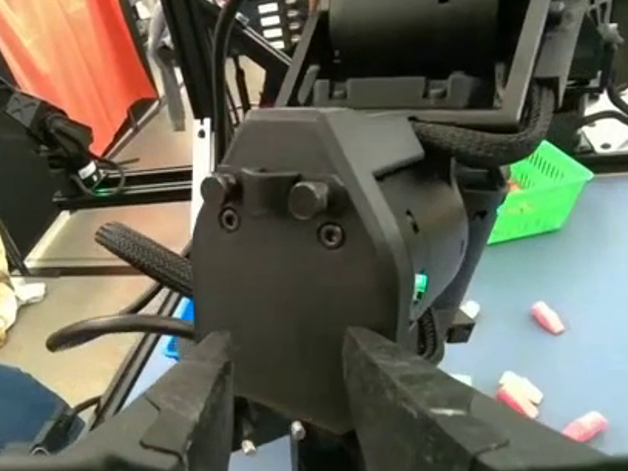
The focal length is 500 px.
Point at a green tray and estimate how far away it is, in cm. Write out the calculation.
Pixel: (548, 175)
Endpoints: (511, 238), (562, 153)
Size in pixels = sqrt((562 - 511)**2 + (238 - 153)**2) = 99 px
Physical size ~ 8.6 cm
Distance from the camera = focal length * physical size / size in pixels = 500 * 8.6 / 99 = 43.4 cm
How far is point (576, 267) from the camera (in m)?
0.408
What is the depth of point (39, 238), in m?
2.466
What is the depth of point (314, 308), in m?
0.114
